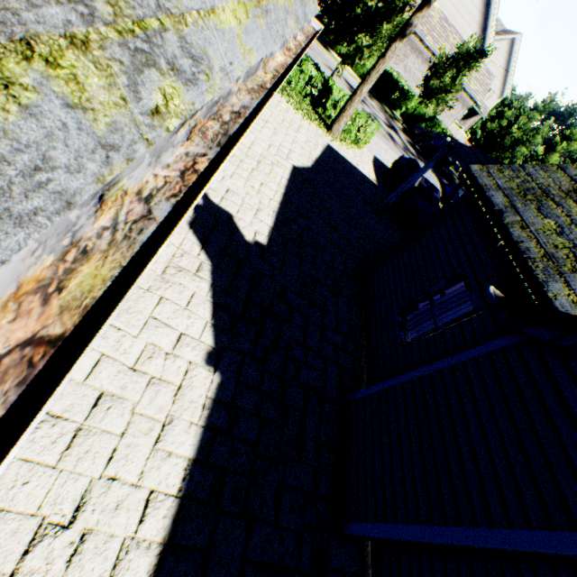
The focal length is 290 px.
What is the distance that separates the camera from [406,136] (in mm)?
24766

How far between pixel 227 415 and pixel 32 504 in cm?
209

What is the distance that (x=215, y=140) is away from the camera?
5.10 ft

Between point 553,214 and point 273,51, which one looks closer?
point 273,51

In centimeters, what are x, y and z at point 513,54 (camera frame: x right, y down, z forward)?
(3007, -3127, 3856)

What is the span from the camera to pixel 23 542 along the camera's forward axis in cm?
254

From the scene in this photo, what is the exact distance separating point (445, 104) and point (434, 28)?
8.67m

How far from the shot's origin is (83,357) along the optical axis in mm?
628

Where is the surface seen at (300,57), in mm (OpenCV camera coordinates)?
(136, -2589, 3230)

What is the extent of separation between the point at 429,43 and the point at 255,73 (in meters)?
34.2

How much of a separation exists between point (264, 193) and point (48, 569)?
7.24m

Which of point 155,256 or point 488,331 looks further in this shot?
point 488,331

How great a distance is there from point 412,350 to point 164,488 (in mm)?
4515

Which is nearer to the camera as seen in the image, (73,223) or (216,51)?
(73,223)

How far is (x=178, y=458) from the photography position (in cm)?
351

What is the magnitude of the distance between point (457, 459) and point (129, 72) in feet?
14.4

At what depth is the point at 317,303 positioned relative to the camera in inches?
257

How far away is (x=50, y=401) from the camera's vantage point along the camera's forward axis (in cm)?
56

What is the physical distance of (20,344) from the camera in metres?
0.66

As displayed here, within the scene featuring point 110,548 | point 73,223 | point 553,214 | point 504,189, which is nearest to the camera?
point 73,223

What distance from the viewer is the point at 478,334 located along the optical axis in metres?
4.57

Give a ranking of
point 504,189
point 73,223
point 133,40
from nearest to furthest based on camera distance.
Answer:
point 73,223, point 133,40, point 504,189

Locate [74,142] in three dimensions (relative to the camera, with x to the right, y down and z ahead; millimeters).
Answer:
(-510, -346, 687)
